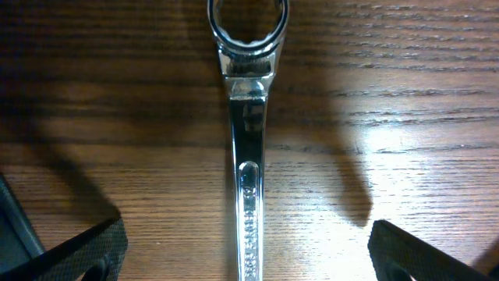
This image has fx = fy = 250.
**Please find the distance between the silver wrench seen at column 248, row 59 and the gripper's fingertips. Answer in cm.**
approx. 6.3 centimeters

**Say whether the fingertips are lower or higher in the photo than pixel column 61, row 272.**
higher

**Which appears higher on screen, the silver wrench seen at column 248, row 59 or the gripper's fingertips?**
the silver wrench seen at column 248, row 59

